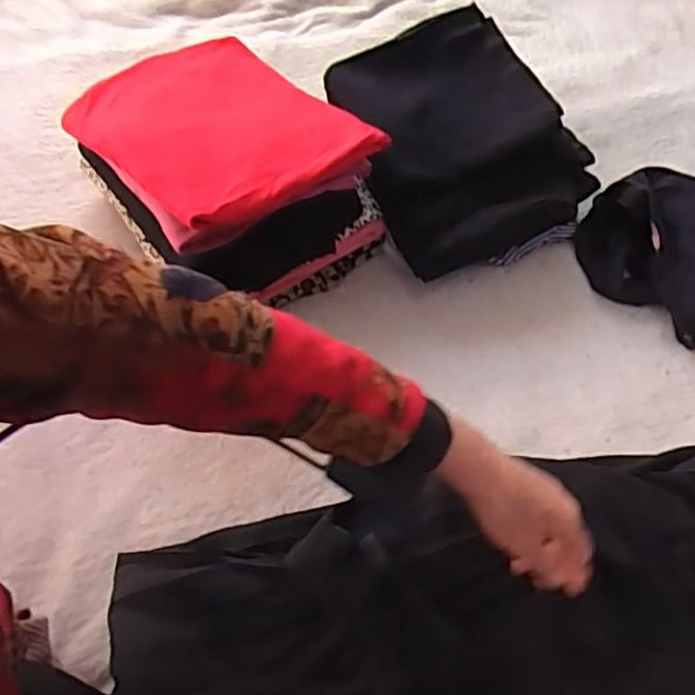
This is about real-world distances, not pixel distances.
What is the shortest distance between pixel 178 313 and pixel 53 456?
31.3 centimetres

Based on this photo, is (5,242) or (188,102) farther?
(188,102)

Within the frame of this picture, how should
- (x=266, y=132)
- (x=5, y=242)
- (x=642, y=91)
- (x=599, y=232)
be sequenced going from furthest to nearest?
(x=642, y=91)
(x=599, y=232)
(x=266, y=132)
(x=5, y=242)

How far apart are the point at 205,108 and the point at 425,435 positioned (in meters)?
0.359

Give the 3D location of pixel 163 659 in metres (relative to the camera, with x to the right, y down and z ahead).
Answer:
(-0.126, 0.213, 0.474)

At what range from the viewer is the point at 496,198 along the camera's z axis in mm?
633

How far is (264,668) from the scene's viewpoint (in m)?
0.470

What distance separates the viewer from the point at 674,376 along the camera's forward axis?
611mm

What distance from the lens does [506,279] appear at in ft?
2.228

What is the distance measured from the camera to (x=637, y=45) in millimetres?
819

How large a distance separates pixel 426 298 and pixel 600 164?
24.4 centimetres

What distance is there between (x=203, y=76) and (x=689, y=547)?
0.578m

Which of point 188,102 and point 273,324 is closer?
point 273,324

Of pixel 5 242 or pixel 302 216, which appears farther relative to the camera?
pixel 302 216

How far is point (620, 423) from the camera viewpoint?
1.949ft

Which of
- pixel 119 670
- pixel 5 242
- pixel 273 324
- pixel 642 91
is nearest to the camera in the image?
pixel 5 242

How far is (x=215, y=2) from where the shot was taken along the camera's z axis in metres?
0.888

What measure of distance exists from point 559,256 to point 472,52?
0.213 m

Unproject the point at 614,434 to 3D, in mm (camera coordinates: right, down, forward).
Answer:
(227, 74, 589)

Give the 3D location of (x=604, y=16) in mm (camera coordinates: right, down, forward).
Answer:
(316, -407, 852)

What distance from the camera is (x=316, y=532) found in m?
0.529

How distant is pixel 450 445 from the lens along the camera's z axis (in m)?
0.436

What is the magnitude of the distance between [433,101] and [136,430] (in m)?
0.407
